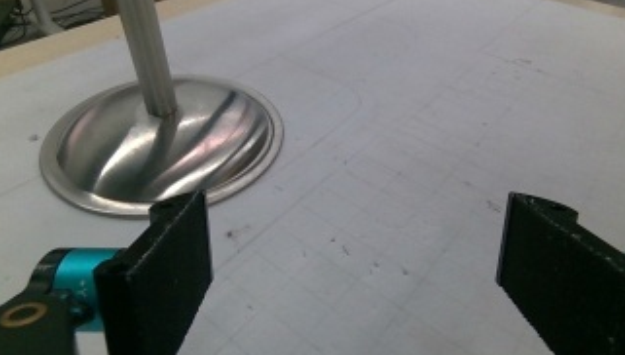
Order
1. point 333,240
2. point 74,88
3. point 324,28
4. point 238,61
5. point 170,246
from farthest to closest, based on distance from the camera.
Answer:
point 324,28 → point 238,61 → point 74,88 → point 333,240 → point 170,246

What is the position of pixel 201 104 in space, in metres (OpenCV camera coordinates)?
(-0.076, -0.050, 0.292)

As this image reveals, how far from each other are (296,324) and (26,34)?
82.22 inches

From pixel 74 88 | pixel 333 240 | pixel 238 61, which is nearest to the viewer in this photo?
pixel 333 240

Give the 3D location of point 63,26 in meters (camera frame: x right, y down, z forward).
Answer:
(-1.111, -0.671, 1.908)

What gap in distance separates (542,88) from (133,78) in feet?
1.07

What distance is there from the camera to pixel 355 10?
0.46 m

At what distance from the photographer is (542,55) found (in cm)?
39.4

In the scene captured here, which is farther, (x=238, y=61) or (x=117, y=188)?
(x=238, y=61)

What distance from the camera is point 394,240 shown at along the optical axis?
0.22 m

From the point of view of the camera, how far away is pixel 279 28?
16.27 inches

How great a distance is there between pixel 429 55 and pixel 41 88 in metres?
0.32

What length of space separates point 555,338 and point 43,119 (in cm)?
31.6

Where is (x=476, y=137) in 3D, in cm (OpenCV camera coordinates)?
(11.2, -2.7, 29.1)

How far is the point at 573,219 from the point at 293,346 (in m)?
0.12

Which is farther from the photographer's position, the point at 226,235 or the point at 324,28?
the point at 324,28

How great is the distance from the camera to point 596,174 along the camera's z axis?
26.6 centimetres

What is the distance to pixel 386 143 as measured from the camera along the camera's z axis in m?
0.28

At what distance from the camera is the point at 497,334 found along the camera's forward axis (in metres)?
0.18

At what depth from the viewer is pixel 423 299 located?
19.3 cm

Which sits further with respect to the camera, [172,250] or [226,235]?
[226,235]

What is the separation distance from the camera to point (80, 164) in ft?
0.81

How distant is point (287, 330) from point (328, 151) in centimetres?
12.7
